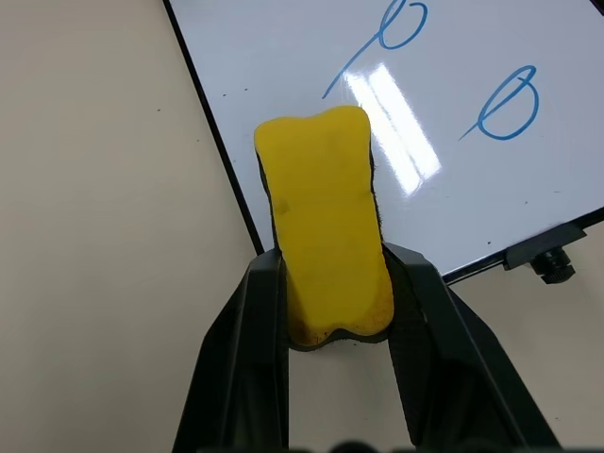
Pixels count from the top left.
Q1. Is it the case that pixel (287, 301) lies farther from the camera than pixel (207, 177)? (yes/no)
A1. No.

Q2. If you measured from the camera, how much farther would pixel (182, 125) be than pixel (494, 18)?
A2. About 0.05 meters.

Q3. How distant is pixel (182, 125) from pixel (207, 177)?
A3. About 0.04 meters.

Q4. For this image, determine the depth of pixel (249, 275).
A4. About 0.08 meters.

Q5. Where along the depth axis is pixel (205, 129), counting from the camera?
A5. About 0.24 meters.

